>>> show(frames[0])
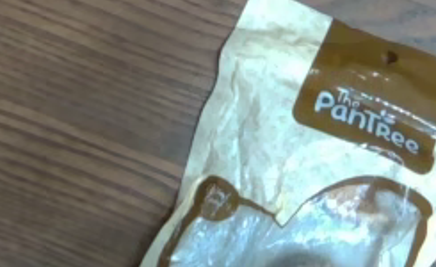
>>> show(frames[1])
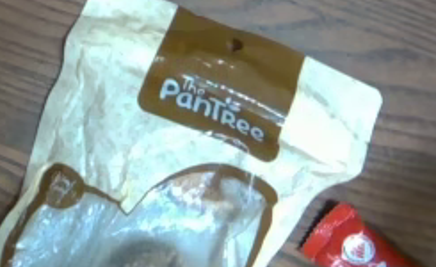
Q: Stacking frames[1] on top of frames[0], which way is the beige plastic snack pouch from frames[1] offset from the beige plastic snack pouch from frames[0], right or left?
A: left
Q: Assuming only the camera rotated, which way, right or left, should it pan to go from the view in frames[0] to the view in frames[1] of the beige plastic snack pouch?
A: right
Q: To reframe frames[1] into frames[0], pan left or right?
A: left
